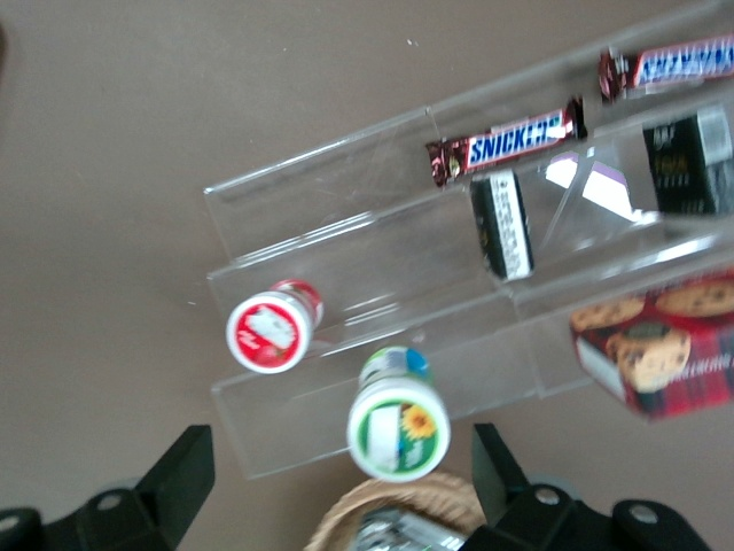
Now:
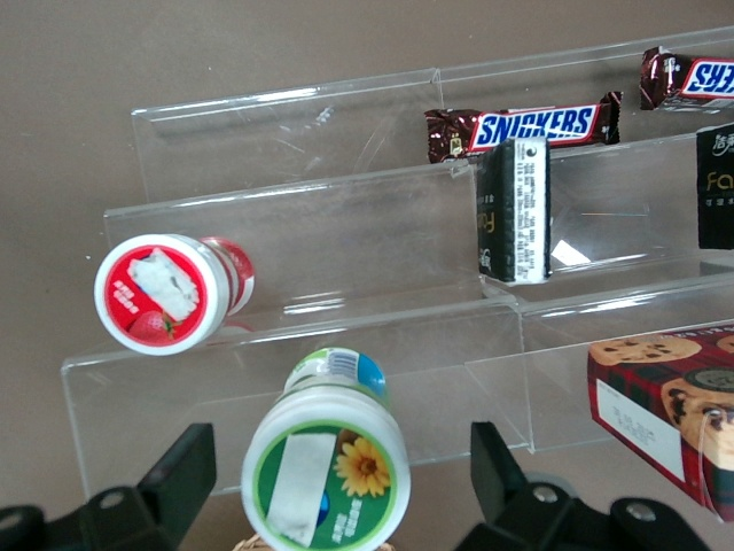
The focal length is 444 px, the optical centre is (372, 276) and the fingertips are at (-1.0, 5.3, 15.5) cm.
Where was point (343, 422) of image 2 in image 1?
[401, 399]
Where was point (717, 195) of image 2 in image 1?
[663, 179]
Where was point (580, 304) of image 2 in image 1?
[559, 287]
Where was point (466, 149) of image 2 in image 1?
[462, 169]
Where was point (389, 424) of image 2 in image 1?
[431, 393]
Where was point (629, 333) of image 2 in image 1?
[603, 296]
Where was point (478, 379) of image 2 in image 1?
[494, 350]
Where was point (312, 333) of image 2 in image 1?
[372, 339]
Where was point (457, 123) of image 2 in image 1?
[451, 149]
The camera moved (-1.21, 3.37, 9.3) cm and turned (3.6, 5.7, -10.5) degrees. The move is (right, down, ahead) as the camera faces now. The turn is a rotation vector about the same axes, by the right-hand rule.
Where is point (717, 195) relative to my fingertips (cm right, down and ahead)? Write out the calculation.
Match in image 1: (663, 179)
Lens distortion: small
Without the rotation = (663, 179) rotated by (-3.6, -5.7, 10.5) degrees = (611, 259)
Shift in x = 611 - 717 = -106 px
Pixels from centre = 611 - 372 = 239 px
Depth = (focal length × move right - pixels from centre × move ahead) / shift = (444 × (-1.21) - 239 × 9.3) / (-106) = (-537.24 - 2222.7) / (-106) = -2759.94 / (-106) = 26.0 cm
Right of the camera ≈ 20.5 cm
Down from the camera ≈ -4.8 cm
From the fingertips = (right, down, depth) - fingertips = (20.5, -4.8, 26.0) - (-1.0, 5.3, 15.5) = (21.5, -10.1, 10.5) cm
Is that point where the fingertips would close? no
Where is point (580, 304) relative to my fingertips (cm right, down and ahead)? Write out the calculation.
Match in image 1: (559, 287)
Lens distortion: small
Without the rotation = (559, 287) rotated by (-3.6, -5.7, 10.5) degrees = (503, 343)
Shift in x = 503 - 580 = -77 px
Pixels from centre = 503 - 372 = 131 px
Depth = (focal length × move right - pixels from centre × move ahead) / shift = (444 × (-1.21) - 131 × 9.3) / (-77) = (-537.24 - 1218.3) / (-77) = -1755.54 / (-77) = 22.8 cm
Right of the camera = (x - centre x) × depth / focal length = (580 - 372) × 22.8 / 444 = 10.7 cm
Down from the camera = (y - centre y) × depth / focal length = (304 - 276) × 22.8 / 444 = 1.4 cm
From the fingertips = (right, down, depth) - fingertips = (10.7, 1.4, 22.8) - (-1.0, 5.3, 15.5) = (11.7, -3.9, 7.3) cm
Is that point where the fingertips would close? no
